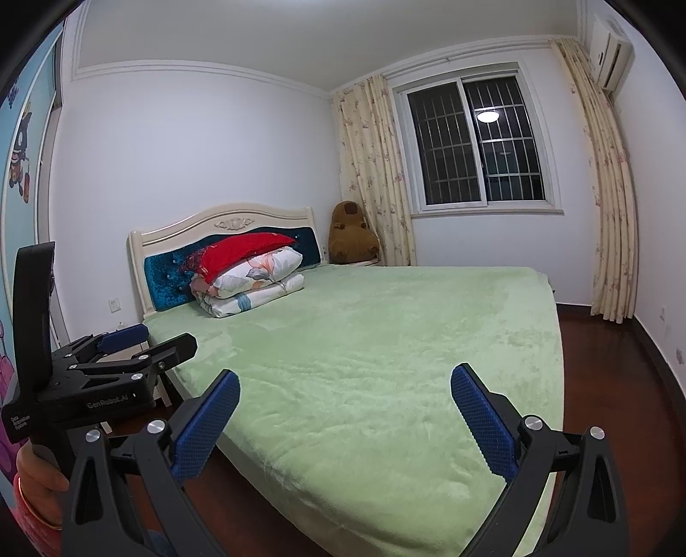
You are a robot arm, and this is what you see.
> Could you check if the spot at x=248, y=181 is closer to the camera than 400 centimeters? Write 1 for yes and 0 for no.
1
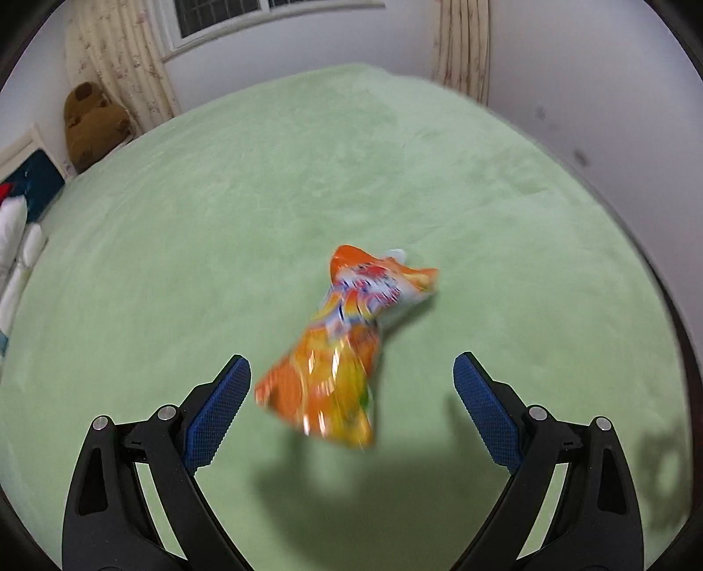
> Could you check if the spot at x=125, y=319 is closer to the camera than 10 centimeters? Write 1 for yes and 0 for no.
0
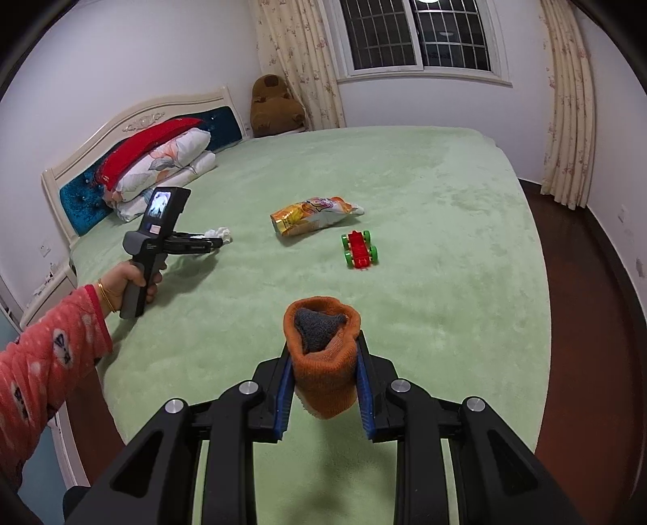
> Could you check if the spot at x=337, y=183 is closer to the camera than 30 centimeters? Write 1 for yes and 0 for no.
0
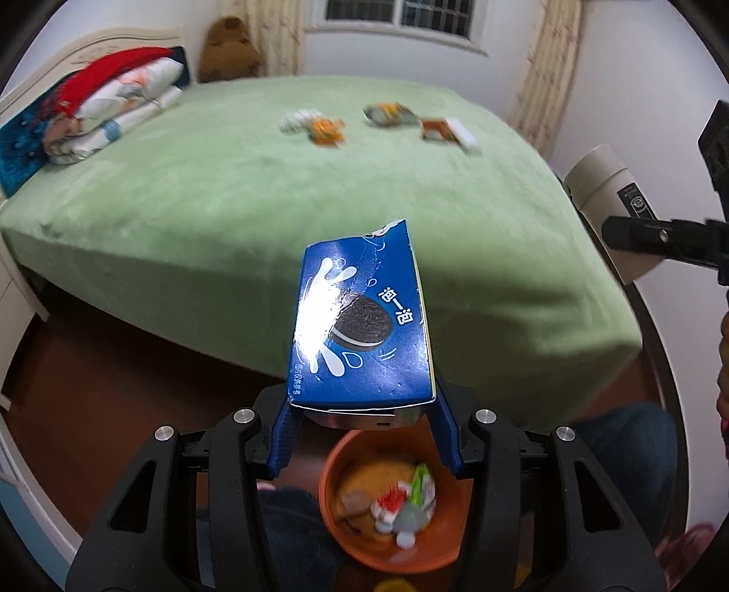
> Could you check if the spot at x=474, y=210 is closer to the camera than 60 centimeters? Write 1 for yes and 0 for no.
1
